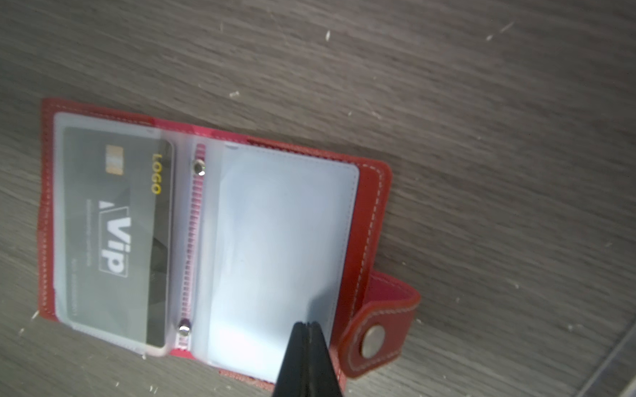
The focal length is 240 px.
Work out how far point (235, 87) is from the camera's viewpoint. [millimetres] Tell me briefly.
Approximately 98 millimeters.
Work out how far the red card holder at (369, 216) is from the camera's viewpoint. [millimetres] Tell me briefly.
Approximately 96 millimeters.
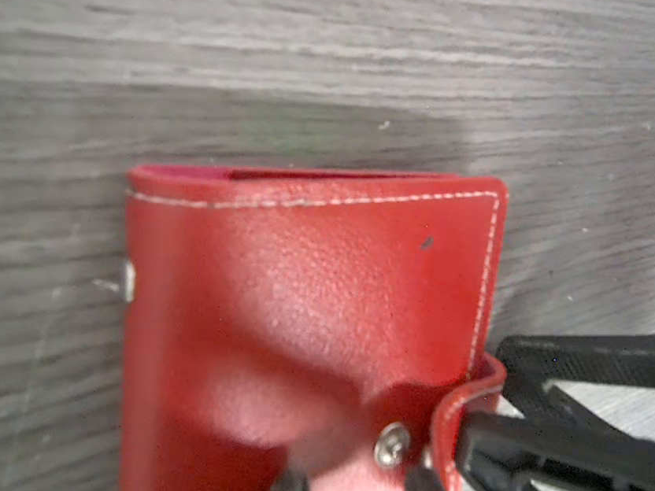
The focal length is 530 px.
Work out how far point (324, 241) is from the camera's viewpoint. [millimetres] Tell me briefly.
Approximately 83 millimeters.
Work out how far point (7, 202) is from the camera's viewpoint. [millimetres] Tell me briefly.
Approximately 77 millimeters.
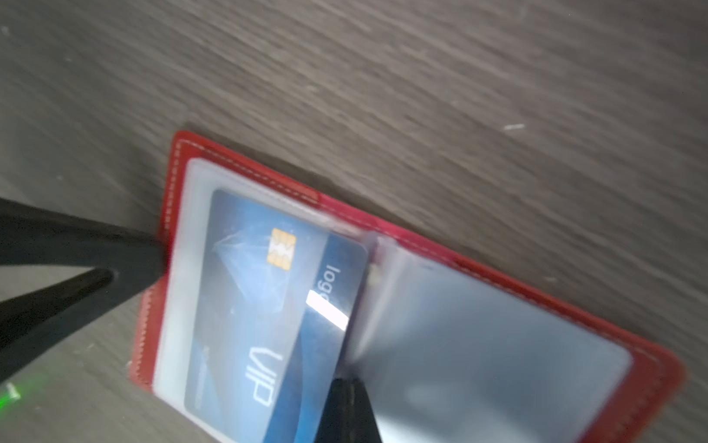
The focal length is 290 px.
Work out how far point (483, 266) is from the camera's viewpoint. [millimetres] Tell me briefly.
Approximately 81 millimeters.
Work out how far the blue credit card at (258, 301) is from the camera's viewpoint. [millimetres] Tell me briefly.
Approximately 96 millimeters.
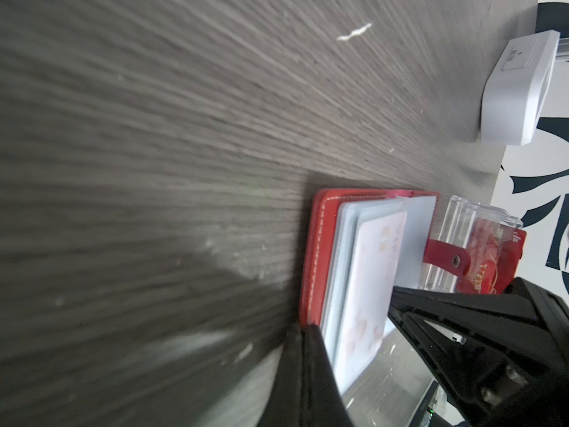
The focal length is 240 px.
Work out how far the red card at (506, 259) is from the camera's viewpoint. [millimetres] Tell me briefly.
Approximately 249 millimeters.
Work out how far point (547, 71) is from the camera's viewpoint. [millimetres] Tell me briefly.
Approximately 254 millimeters.
